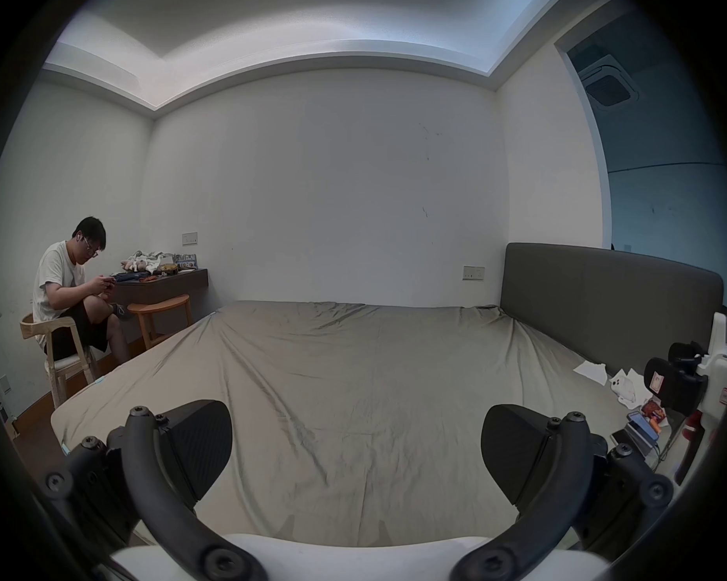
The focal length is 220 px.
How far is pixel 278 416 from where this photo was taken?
0.475 m

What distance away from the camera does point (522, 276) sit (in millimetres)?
1222

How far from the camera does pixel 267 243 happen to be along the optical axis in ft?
4.744

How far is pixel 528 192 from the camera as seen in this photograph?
1146 mm

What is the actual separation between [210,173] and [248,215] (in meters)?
0.545

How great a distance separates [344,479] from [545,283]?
4.337 ft

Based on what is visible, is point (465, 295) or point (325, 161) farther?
point (465, 295)

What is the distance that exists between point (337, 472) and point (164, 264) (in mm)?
1772

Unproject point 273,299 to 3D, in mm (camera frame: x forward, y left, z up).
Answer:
(1523, 650, -64)

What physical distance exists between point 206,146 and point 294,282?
139.9cm

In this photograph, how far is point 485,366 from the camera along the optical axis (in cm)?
73.6

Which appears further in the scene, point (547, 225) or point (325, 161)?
point (325, 161)

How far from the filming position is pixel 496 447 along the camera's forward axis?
0.065 metres

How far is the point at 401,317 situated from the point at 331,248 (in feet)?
2.105

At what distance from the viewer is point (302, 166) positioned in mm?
1343

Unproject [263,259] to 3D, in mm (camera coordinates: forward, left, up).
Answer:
(1467, 706, 224)

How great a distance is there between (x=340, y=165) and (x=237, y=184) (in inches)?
30.48

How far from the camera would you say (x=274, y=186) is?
1.366m

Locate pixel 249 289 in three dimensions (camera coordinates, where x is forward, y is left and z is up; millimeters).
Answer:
(1508, 841, 11)

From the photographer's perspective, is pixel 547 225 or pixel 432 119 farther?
pixel 432 119

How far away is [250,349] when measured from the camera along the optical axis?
0.808m
